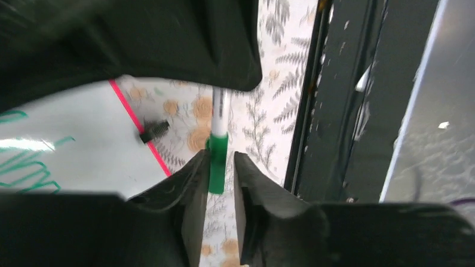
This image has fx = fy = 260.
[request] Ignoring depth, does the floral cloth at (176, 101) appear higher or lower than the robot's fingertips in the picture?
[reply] higher
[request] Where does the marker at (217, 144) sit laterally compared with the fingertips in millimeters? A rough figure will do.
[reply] left 1 mm
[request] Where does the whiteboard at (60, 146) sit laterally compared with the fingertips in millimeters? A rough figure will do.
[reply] left 144 mm
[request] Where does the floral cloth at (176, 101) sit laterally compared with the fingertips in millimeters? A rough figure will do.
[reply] left 53 mm
